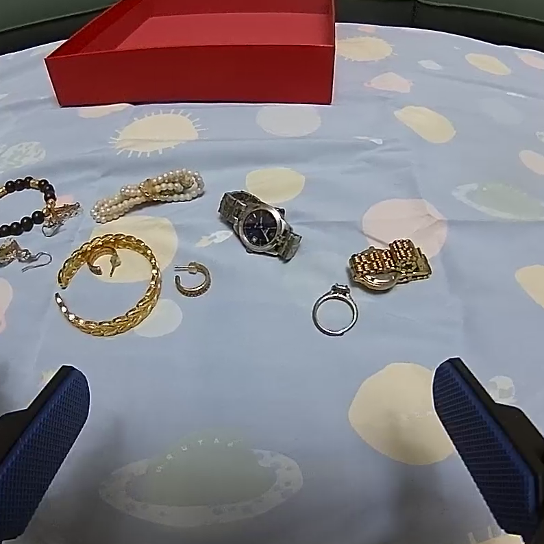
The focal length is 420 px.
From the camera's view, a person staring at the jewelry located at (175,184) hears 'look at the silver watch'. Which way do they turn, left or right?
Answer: right
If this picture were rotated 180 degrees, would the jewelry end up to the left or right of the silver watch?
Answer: right
